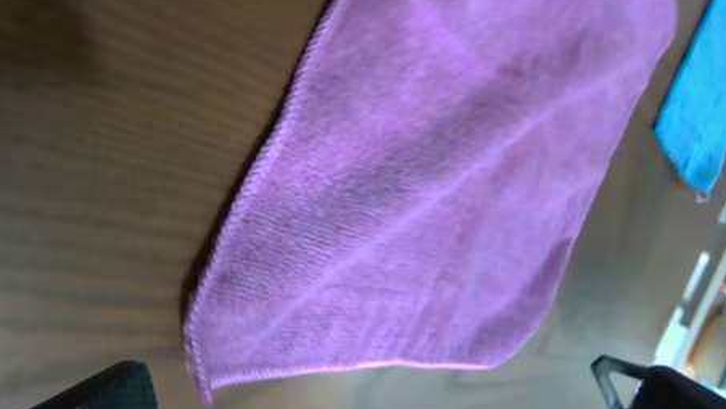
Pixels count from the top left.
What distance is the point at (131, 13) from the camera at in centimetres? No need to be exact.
14 centimeters.
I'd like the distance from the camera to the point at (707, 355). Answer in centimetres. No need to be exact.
115 centimeters.
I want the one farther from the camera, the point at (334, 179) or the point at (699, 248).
The point at (699, 248).
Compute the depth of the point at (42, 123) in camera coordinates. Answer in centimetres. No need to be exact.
14 centimeters.
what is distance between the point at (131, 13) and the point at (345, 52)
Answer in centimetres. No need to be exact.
7 centimeters.
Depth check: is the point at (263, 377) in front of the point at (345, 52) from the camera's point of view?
No.
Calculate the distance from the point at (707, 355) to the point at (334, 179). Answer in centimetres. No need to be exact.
129 centimeters.
